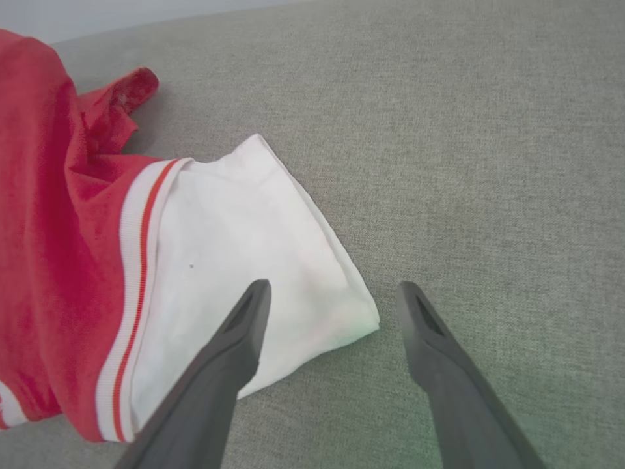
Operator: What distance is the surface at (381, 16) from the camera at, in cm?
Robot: 24.1 cm
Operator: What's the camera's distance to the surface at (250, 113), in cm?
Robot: 21.5 cm
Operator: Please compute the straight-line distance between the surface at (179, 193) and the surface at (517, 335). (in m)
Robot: 0.170 m
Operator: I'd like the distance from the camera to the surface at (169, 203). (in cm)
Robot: 16.8 cm
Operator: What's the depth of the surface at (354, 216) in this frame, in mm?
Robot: 162 mm
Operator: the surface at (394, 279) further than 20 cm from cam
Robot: no
